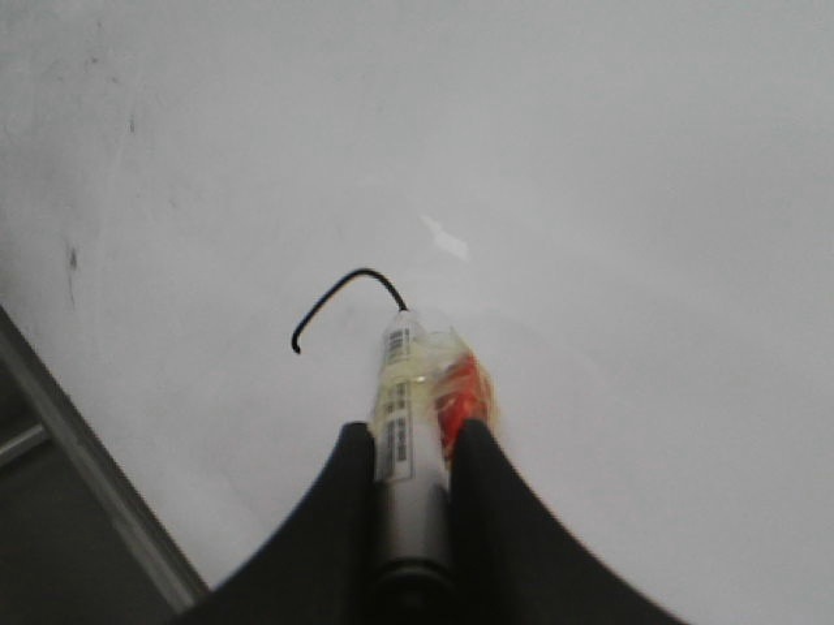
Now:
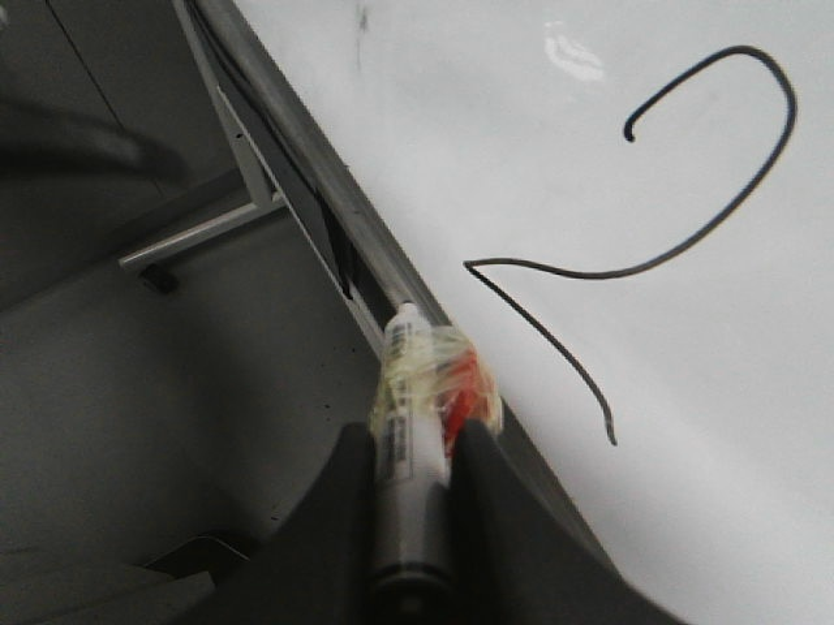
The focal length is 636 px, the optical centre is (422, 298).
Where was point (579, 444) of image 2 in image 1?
out of view
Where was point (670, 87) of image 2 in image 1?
[318, 306]
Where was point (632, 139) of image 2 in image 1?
[299, 351]
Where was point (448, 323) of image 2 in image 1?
[174, 548]
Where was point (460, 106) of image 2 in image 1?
[162, 332]
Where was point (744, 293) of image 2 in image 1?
hidden
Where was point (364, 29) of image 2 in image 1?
[74, 267]
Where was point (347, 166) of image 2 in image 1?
[69, 397]
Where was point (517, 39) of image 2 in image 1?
[200, 271]
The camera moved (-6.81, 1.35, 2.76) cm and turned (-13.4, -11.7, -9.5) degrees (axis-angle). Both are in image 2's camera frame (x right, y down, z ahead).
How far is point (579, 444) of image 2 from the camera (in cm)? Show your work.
In image 1: out of view, so can't triangulate
Estimated depth ~ 23.9 cm
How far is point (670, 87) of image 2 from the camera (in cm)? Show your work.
In image 1: (318, 306)
Lens distortion: small
Without the rotation = (318, 306) rotated by (13.4, 11.7, 9.5) degrees = (460, 149)
Parallax in x = 460 - 670 = -210 px
Pixels from centre = 460 - 422 = 38 px
Depth = (focal length * move right - pixels from centre * move ahead) / parallax = (636 * (-6.81) - 38 * 2.76) / (-210) = (-4331.16 - 104.88) / (-210) = -4436.04 / (-210) = 21.1 cm
